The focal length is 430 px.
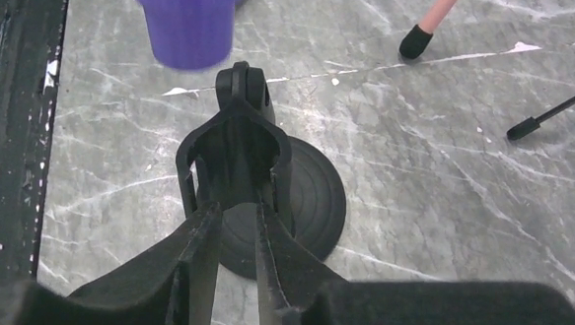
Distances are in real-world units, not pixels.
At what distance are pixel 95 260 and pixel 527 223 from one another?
0.326m

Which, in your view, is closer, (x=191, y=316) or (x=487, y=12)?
(x=191, y=316)

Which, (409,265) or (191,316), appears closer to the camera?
(191,316)

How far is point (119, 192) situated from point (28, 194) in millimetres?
81

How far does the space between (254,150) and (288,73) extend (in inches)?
9.37

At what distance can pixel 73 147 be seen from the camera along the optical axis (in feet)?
1.181

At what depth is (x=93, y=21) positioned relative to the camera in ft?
1.351

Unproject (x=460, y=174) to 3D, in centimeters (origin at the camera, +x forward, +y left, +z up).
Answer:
(34.1, -13.2, -0.9)

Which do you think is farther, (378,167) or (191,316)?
(378,167)

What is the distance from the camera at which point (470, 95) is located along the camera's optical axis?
1.202ft

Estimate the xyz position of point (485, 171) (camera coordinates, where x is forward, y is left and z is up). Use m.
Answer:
(0.342, -0.151, -0.007)

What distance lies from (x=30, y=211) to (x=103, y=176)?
0.218 feet

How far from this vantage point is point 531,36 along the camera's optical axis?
1.266 ft

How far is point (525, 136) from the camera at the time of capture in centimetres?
35.1

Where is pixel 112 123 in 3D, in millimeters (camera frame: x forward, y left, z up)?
(368, 156, 35)

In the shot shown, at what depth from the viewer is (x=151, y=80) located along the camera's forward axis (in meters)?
0.383

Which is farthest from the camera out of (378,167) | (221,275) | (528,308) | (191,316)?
(378,167)

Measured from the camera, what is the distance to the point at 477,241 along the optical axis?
322mm

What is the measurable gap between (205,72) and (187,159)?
26.1 cm

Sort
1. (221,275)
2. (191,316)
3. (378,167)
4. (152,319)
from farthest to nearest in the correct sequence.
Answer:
(378,167), (221,275), (191,316), (152,319)

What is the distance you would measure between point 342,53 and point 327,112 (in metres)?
0.061

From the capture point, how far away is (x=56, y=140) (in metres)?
0.363

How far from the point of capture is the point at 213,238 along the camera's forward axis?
5.47 inches
